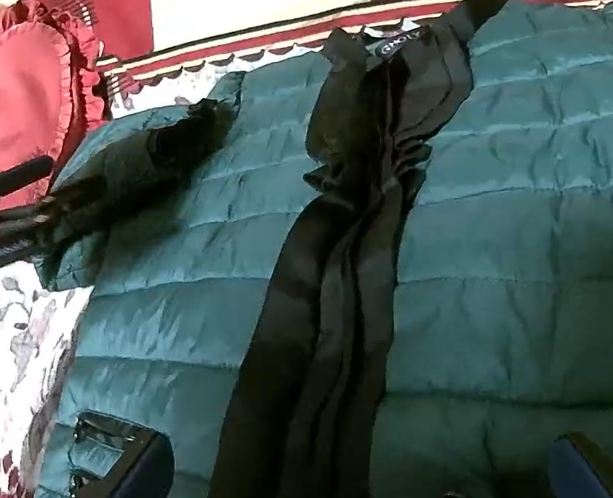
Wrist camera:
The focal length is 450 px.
### I'd like to know which is nearer the camera: point (332, 158) or point (245, 303).
Point (245, 303).

### Point (581, 385) is how far from point (144, 406)?
21.5 cm.

### Let me check the distance from point (257, 457) to point (245, 303).
7.9 cm.

### Range to point (494, 202)?
18.8 cm.

### Point (144, 406) farther than point (257, 457) by?
5.8 cm.

### Has point (581, 385) got more than 20 cm of space between it and the camera? (Y/N)
N.

### Taking depth into account, what's the distance between point (494, 202) and point (609, 190)?
5.4 cm.

